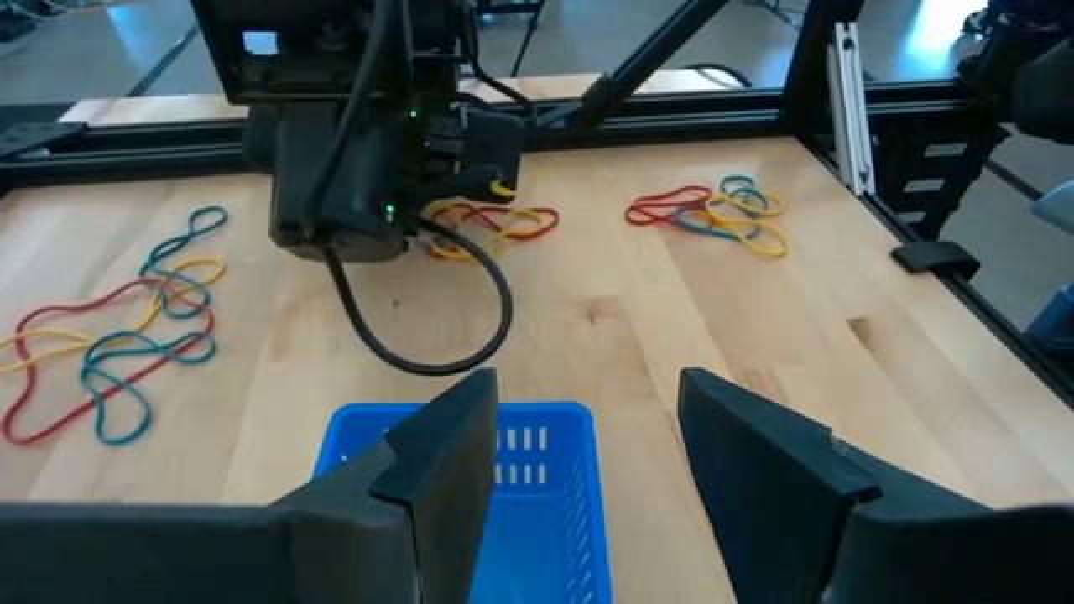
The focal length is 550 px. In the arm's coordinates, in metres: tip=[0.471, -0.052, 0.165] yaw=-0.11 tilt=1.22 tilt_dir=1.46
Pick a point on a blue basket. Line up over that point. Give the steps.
Blue basket: pixel (542, 561)
Where the gripper would land: below the image
Error right in the image ~ -0.010 m
Error up in the image ~ 0.041 m
Image right, in the arm's axes = (cos(yaw), sin(yaw)) = (cos(-0.11), sin(-0.11)) = (0.994, -0.110)
Image up, in the arm's axes = (-sin(yaw), cos(yaw)) = (0.110, 0.994)
Move = error right * image right + error up * image up = -0.010 * (0.994, -0.110) + 0.041 * (0.110, 0.994) = (-0.005, 0.042) m
Goal = tip + move = (0.471, -0.052) + (-0.005, 0.042) = (0.466, -0.010) m
Distance to move = sqrt((-0.005)**2 + 0.042**2) = 0.042 m
Lined up before the move (within 0.02 m)? 0.042 >= 0.02, so no
